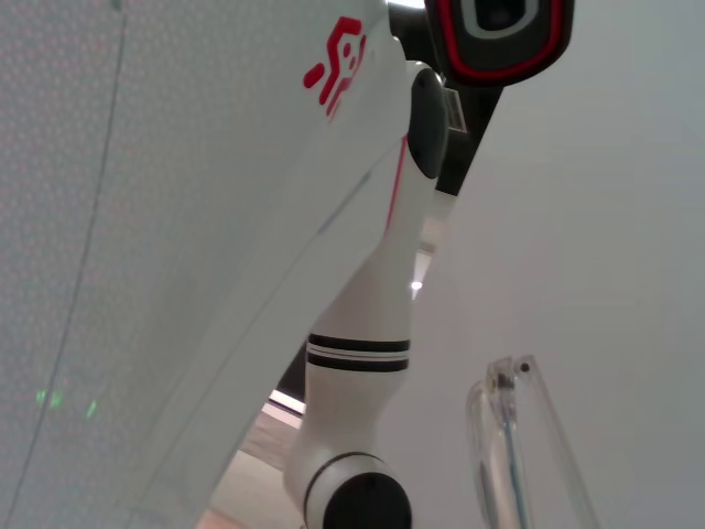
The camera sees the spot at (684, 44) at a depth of 76.7 cm.
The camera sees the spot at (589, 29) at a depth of 80.6 cm.
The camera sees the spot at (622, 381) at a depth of 69.8 cm.
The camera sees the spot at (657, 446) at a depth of 67.4 cm.
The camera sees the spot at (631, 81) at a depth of 77.5 cm.
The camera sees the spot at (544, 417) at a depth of 71.2 cm.
